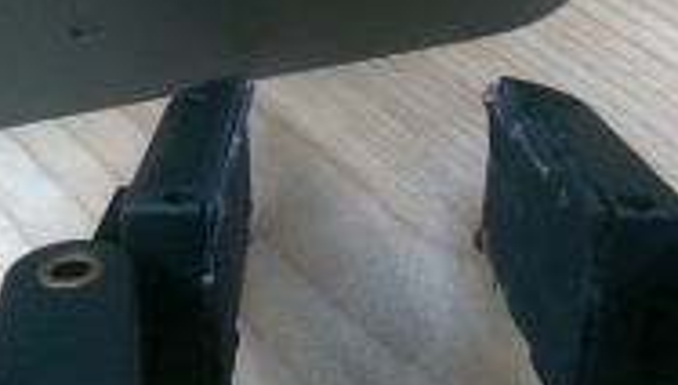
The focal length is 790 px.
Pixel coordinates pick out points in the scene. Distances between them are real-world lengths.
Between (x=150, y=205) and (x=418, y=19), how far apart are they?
62mm

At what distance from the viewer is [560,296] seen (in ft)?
0.256

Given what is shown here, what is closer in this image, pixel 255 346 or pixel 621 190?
pixel 621 190

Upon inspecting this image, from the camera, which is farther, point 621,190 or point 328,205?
point 328,205

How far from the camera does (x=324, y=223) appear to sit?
11.3 cm

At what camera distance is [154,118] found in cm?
12.0

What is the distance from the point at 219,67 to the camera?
118 millimetres

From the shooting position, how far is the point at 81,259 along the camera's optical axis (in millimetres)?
70

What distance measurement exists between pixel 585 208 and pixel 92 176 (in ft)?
0.241

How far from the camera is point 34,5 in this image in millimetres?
96

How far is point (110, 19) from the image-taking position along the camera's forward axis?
0.337 ft

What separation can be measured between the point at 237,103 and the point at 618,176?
4.1 centimetres

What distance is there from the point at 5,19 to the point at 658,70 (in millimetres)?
97

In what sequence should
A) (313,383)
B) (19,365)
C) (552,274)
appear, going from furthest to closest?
(313,383), (552,274), (19,365)

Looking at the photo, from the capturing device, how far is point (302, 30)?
4.52 inches

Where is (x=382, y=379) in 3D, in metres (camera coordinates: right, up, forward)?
(0.005, -0.024, 0.104)

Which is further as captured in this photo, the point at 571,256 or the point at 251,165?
the point at 251,165

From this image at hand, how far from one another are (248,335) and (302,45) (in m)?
0.043

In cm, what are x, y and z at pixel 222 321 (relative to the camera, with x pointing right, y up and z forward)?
(-1.1, -1.2, 7.7)

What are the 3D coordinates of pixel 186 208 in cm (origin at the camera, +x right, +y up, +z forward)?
(-1.4, -0.1, 7.0)

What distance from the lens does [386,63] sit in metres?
0.125

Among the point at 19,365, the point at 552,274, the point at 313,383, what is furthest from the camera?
the point at 313,383

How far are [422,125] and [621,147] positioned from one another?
4.4 cm
